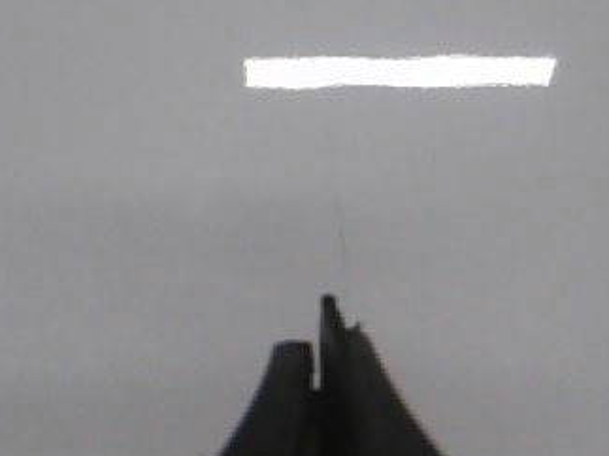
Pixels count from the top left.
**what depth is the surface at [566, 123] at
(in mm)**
298

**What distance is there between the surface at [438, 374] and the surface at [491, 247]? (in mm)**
43

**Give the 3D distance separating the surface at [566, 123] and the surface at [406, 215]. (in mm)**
60

